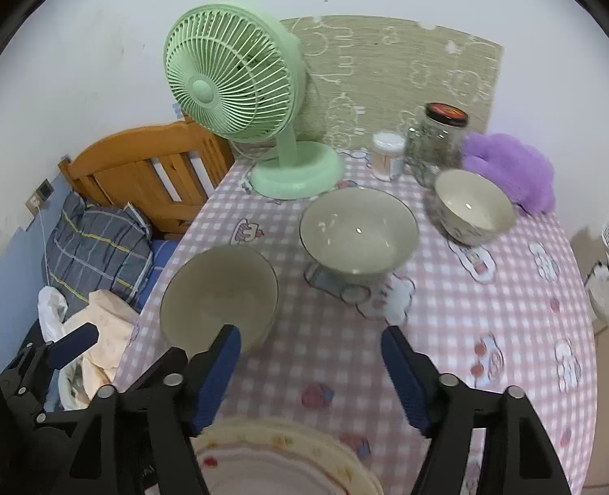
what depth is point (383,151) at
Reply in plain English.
Close to 36.8 cm.
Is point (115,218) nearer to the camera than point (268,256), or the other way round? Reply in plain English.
Point (268,256) is the nearer one.
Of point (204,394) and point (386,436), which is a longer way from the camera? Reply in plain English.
The farther one is point (386,436).
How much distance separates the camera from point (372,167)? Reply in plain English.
Depth: 41.5 cm.
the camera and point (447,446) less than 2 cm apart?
No
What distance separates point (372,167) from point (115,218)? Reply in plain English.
Roughly 88.4 cm.
